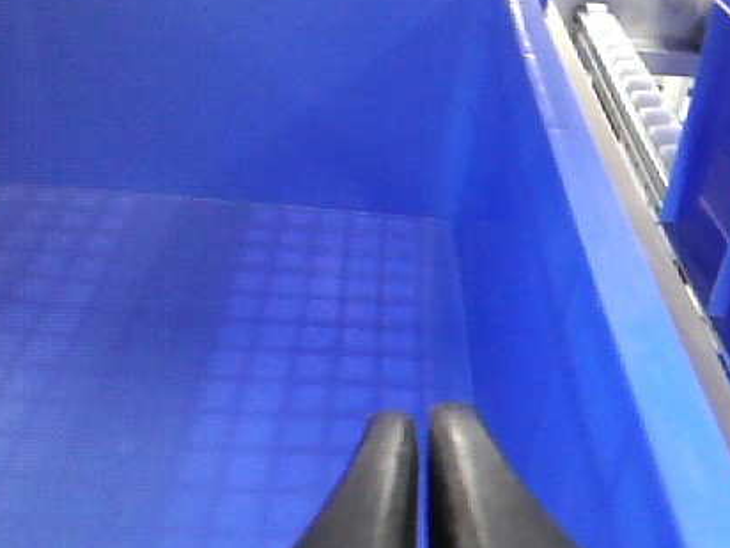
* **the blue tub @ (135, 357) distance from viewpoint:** 40.8 centimeters
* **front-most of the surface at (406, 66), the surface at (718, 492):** the surface at (718, 492)
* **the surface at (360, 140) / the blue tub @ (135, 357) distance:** 18.0 centimeters
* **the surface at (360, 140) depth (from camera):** 50.1 centimeters
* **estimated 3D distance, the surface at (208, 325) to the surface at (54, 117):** 16.5 centimeters
